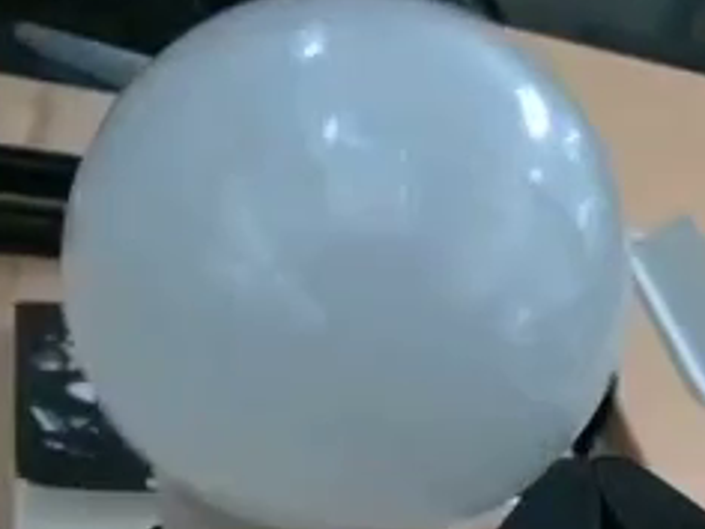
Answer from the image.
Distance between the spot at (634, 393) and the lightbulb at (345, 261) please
Roughly 48 centimetres.
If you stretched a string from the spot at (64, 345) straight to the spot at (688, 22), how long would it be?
About 340 centimetres, straight-line.
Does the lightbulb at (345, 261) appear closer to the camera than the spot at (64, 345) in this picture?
yes
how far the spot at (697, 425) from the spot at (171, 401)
48 centimetres
